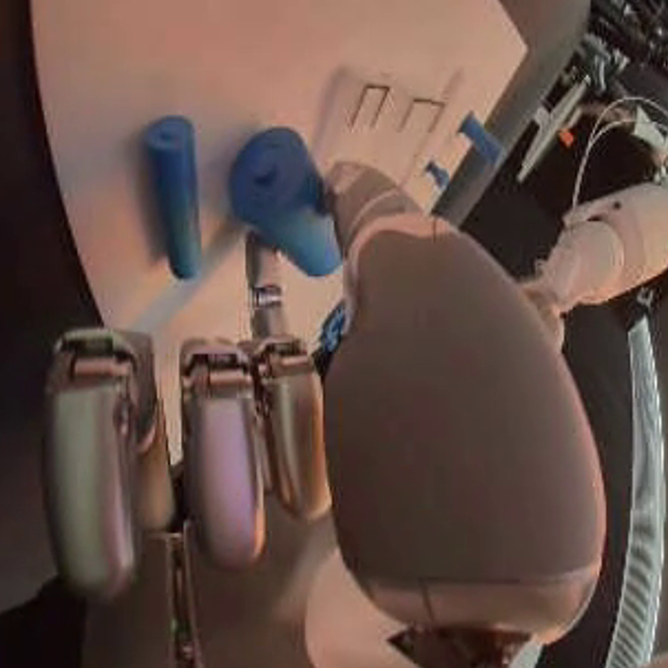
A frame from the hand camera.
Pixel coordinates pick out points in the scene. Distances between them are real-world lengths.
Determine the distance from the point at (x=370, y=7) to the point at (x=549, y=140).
The distance is about 1791 mm.
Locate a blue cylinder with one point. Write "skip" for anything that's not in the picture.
(x=175, y=191)
